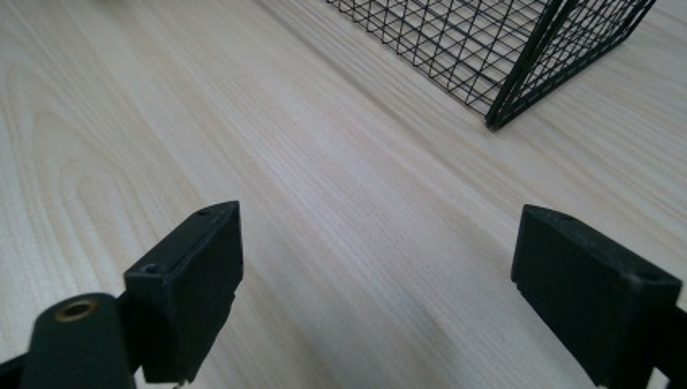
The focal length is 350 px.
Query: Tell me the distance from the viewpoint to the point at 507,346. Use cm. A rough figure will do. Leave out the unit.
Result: 12
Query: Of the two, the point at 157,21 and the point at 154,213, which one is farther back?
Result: point at 157,21
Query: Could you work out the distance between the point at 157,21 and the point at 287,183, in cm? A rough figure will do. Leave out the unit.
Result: 15
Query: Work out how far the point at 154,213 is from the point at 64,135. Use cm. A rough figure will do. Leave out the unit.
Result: 7
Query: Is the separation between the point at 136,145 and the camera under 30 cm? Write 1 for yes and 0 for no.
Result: 1
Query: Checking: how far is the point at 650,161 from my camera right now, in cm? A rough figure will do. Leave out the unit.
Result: 18
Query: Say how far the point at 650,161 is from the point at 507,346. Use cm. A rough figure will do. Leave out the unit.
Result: 13
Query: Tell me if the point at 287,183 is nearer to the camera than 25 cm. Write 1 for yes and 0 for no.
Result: 1
